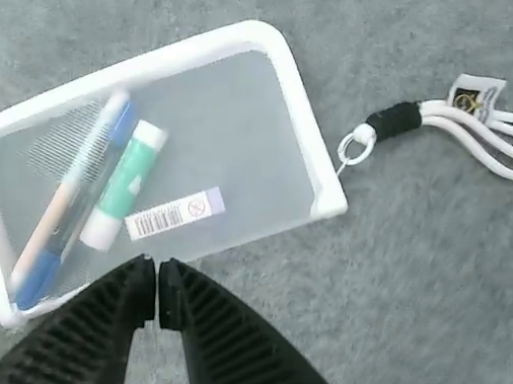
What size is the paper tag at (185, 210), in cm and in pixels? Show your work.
Physical span ≈ 6.1 cm
Opposite edges: (127, 230), (221, 199)
Span in the image = √((221 − 127)² + (230 − 199)²) = 99 px
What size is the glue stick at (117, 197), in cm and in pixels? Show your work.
Physical span ≈ 8.3 cm
Opposite edges: (92, 247), (155, 127)
Span in the image = √((155 − 92)² + (247 − 127)²) = 136 px
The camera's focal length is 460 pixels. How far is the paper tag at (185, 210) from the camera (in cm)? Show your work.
Distance = focal length × physical span ÷ span in the image = 460 × 6.1 ÷ 99 = 28.3 cm
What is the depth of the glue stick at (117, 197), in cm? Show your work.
Distance = focal length × physical span ÷ span in the image = 460 × 8.3 ÷ 136 = 28.1 cm
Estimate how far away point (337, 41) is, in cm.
27.6
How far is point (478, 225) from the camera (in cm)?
27.5
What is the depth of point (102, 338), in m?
0.100
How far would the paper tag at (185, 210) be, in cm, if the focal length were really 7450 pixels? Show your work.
Distance = focal length × physical span ÷ span in the image = 7450 × 6.1 ÷ 99 = 459.0 cm
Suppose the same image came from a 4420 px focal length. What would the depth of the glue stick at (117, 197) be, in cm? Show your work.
Distance = focal length × physical span ÷ span in the image = 4420 × 8.3 ÷ 136 = 269.8 cm
